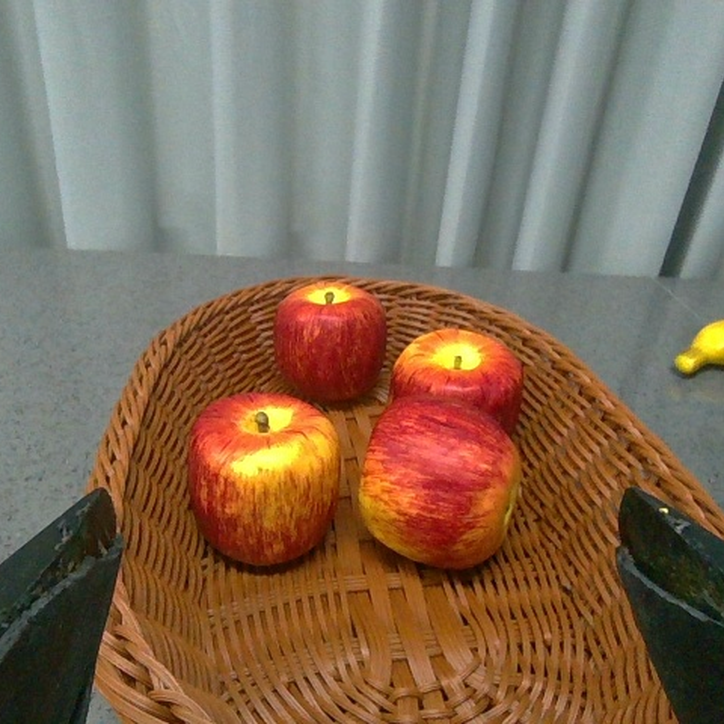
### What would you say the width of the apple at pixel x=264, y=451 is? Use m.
roughly 0.062 m

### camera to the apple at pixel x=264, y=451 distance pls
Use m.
roughly 0.238 m

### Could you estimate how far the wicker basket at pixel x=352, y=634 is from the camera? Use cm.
roughly 23.8 cm

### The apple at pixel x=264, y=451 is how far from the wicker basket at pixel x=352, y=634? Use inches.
roughly 3.2 in

